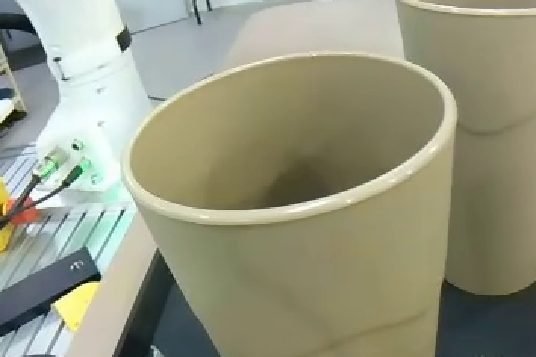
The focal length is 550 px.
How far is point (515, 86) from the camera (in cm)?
19.6
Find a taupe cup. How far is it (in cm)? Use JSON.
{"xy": [291, 180], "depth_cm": 19.2}
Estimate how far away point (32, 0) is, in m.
0.55
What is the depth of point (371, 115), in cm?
16.8
